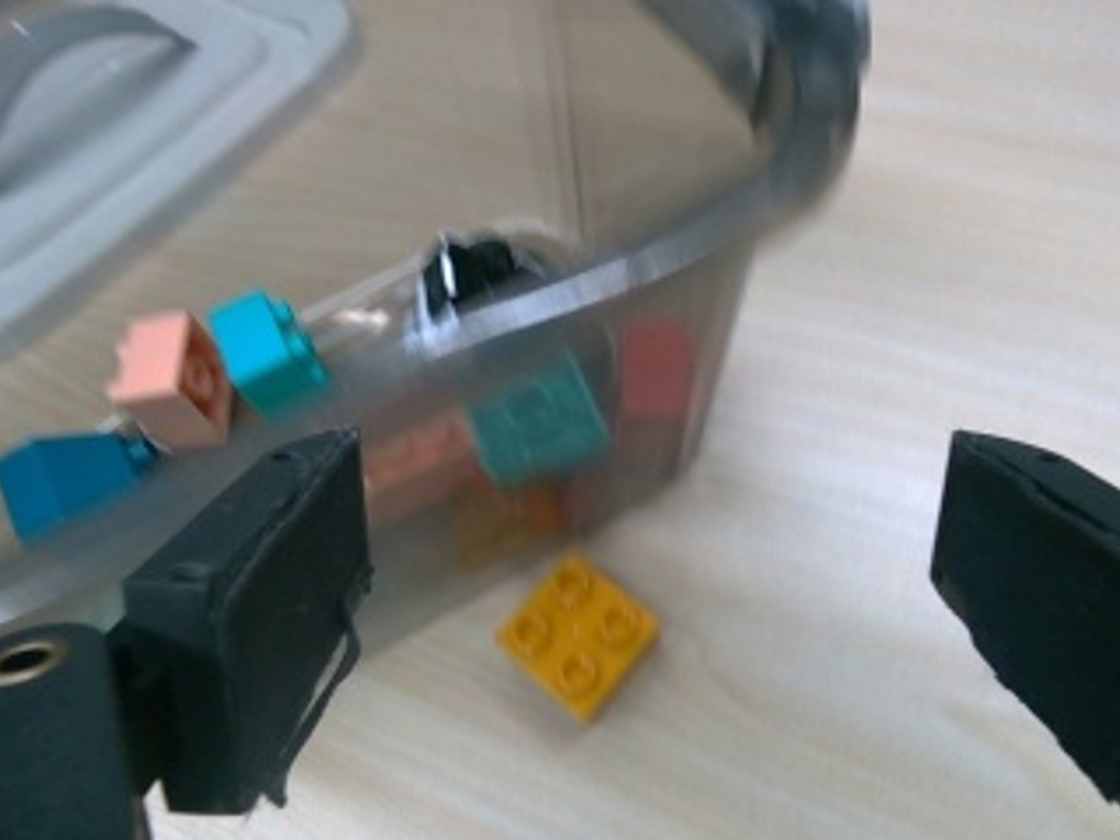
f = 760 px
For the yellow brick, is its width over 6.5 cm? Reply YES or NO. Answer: NO
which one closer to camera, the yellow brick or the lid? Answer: yellow brick
